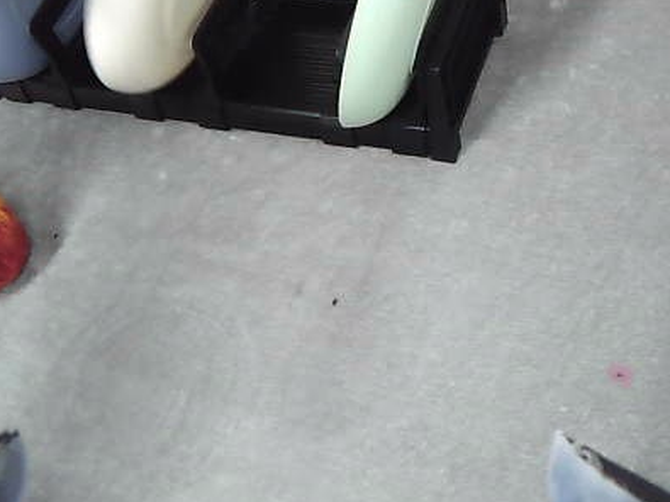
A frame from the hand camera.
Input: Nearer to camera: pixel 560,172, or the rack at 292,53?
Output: Should be pixel 560,172.
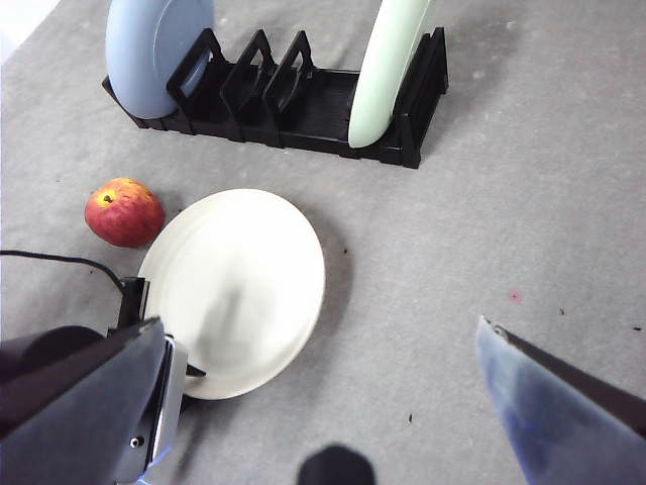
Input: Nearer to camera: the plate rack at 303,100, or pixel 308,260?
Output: Should be pixel 308,260.
